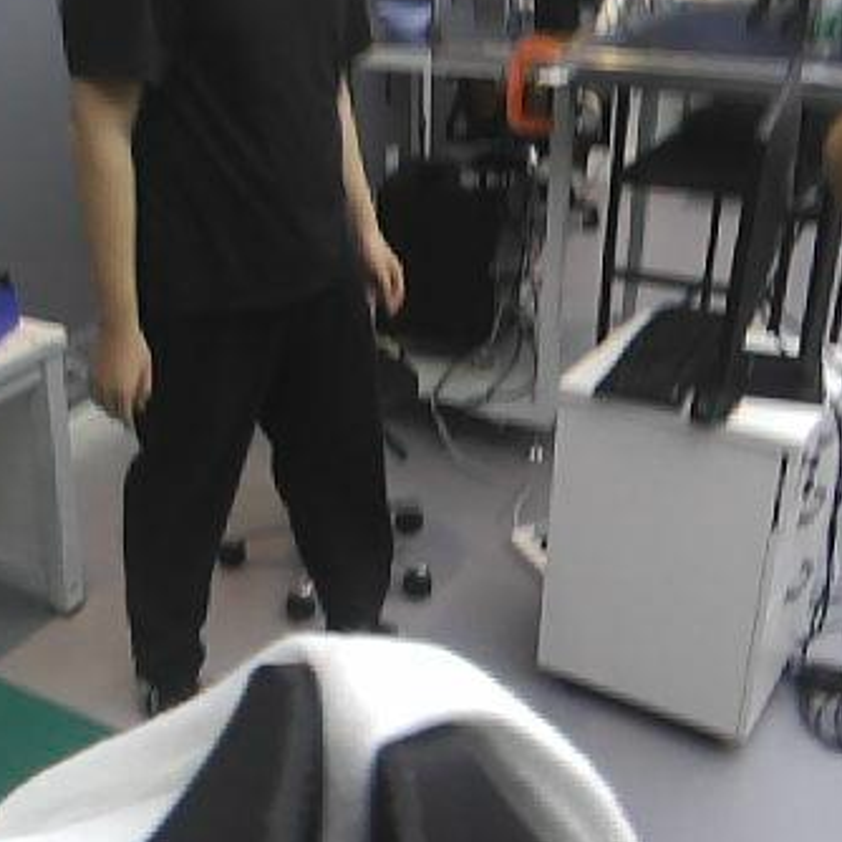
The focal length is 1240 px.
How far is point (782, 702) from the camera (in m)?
2.434
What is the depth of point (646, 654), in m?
2.344
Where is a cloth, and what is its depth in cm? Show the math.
Location: (288, 369)
Endpoints: (124, 501), (385, 473)
Apparent size = √((385 - 124)² + (501 - 473)²) = 262 px
Actual size ≈ 45.6 cm
Depth = focal length × actual size / apparent size = 1240 × 45.6 / 262 = 215.8 cm
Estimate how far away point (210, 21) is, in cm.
161.0
